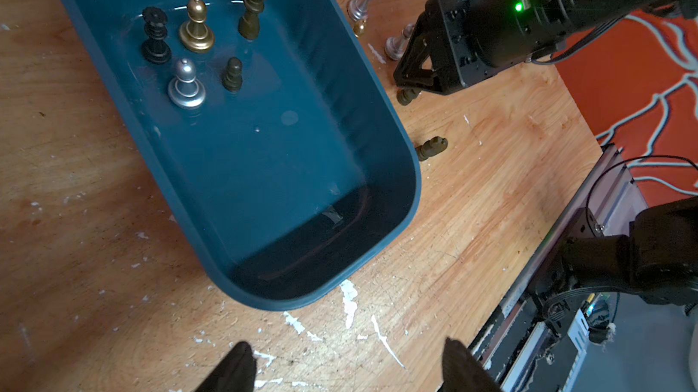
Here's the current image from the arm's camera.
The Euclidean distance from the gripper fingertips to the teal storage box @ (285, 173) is 168 mm.
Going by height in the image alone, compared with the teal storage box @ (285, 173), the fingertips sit lower.
